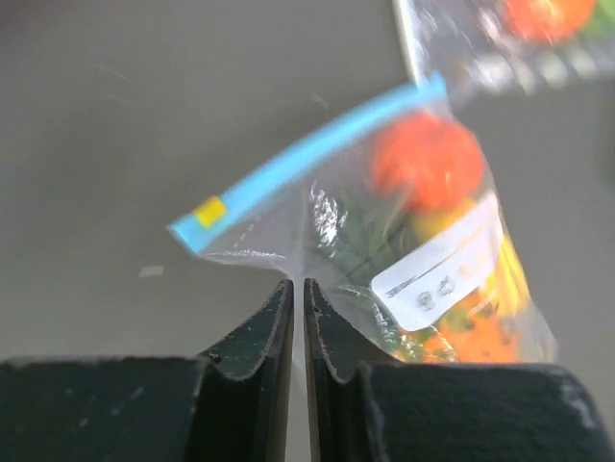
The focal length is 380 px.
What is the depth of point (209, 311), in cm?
27.9
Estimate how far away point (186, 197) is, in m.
0.275
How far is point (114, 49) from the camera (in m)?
0.262
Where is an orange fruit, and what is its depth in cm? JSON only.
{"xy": [550, 21], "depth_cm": 32.9}
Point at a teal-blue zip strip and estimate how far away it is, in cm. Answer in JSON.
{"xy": [302, 156], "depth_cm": 21.9}
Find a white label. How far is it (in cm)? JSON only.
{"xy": [440, 273], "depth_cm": 22.5}
